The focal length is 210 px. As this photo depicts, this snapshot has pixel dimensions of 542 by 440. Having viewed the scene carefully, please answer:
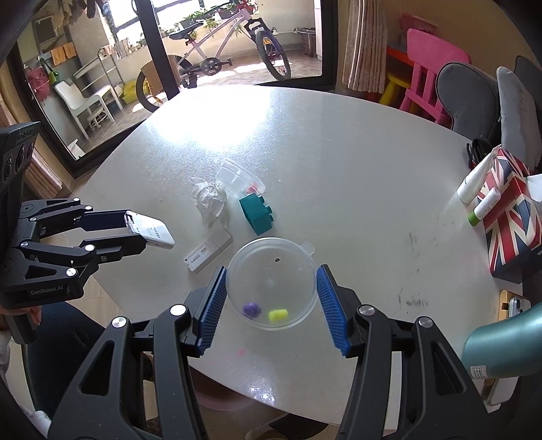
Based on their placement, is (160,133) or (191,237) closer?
(191,237)

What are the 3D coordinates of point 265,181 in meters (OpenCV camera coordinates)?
(-0.007, -0.050, 0.270)

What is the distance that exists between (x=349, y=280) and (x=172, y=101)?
0.628 m

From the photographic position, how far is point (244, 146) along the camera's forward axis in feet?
1.040

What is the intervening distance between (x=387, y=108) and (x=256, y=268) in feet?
1.445

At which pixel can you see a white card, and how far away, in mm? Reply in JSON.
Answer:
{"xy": [208, 251], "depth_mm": 214}

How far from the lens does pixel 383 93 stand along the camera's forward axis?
1.039 m

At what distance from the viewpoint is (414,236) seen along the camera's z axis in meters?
0.203

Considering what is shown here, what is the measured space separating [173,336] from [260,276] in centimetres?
7.3

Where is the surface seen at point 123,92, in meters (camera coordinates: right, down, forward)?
(-1.975, -1.703, 1.859)

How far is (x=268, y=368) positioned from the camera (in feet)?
0.501

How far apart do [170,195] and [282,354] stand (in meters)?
0.253

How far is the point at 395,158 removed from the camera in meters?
0.271

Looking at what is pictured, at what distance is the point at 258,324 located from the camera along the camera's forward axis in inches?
4.54

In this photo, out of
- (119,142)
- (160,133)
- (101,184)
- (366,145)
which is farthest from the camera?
(119,142)

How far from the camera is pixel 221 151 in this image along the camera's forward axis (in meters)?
0.317

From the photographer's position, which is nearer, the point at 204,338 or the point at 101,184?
the point at 204,338

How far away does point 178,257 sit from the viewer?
0.735 feet
